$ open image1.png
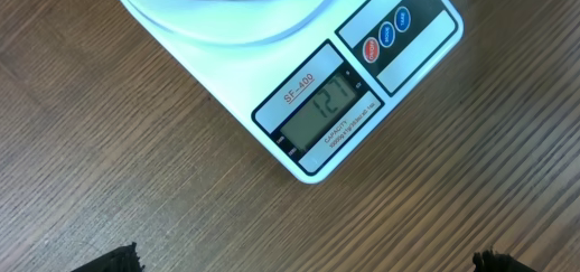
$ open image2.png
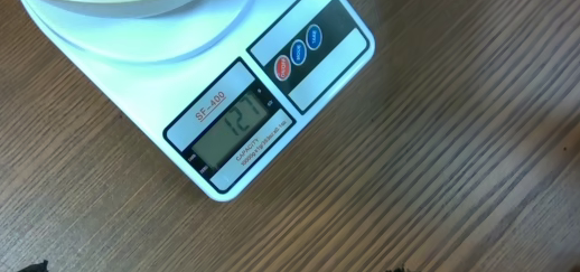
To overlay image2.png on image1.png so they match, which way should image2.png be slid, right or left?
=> Right
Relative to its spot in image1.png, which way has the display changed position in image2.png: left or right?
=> Left
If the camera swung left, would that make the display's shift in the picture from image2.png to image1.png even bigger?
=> Yes
